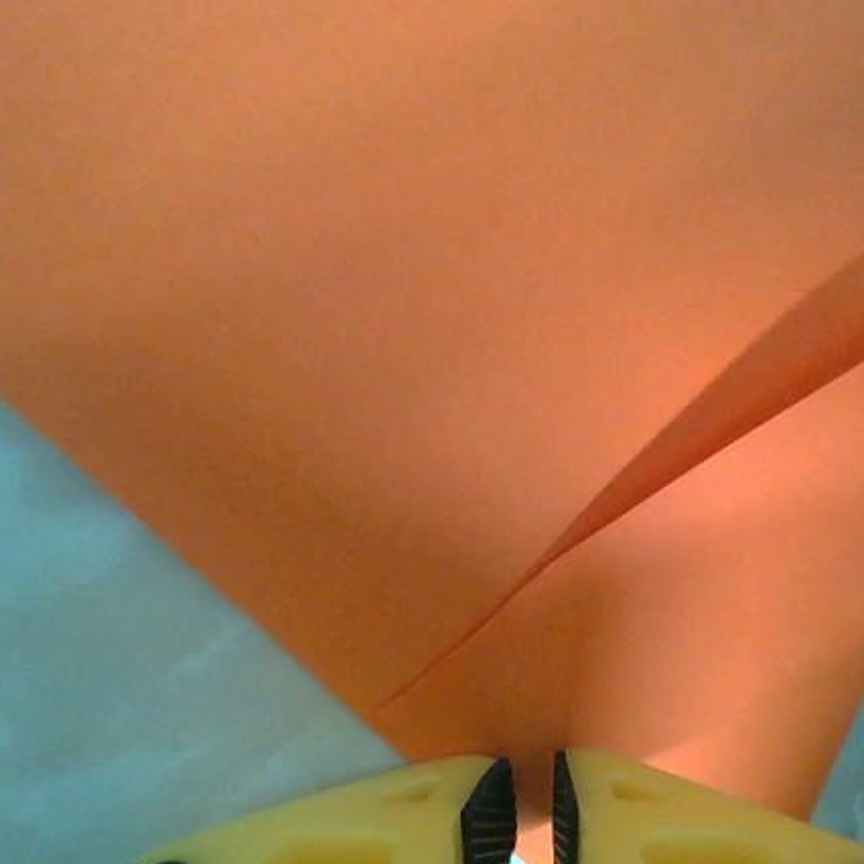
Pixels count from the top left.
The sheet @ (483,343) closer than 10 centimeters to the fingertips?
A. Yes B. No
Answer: A
